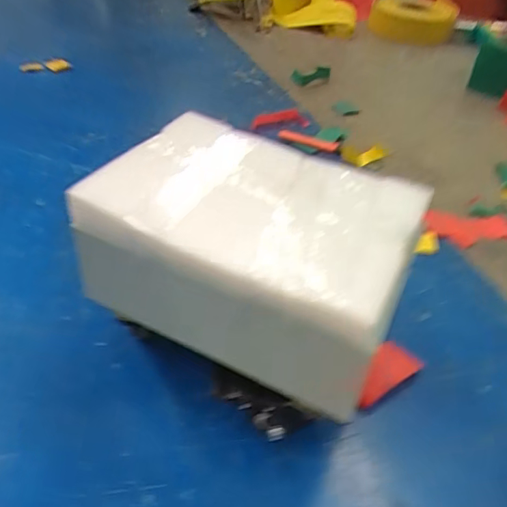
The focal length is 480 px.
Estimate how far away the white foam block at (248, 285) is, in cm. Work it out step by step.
Endpoints: (67, 190), (396, 309)
True size: about 36.8 cm
Size in the image = sqrt((396 - 67)^2 + (309 - 190)^2) = 350 px
Distance from the camera = focal length * true size / size in the image = 480 * 36.8 / 350 = 50.5 cm
